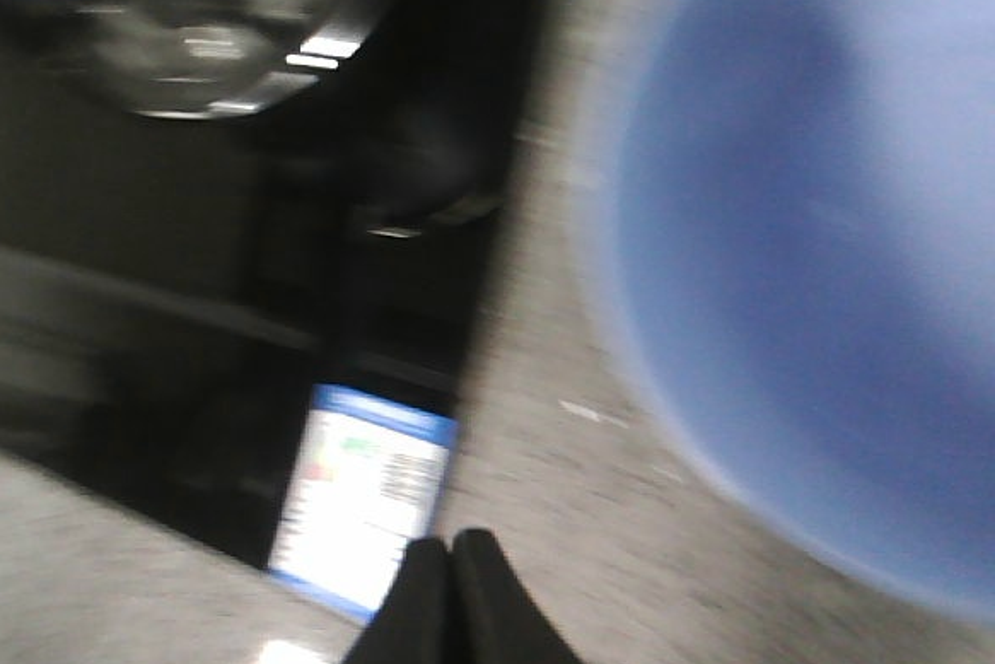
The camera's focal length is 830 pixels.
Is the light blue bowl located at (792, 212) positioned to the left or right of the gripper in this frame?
Right for the light blue bowl located at (792, 212).
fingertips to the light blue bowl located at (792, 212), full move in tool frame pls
You'd move 0.086 meters to the right, 0.033 meters up and 0.114 meters forward.
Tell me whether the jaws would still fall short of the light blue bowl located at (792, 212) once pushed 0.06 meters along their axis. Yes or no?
yes
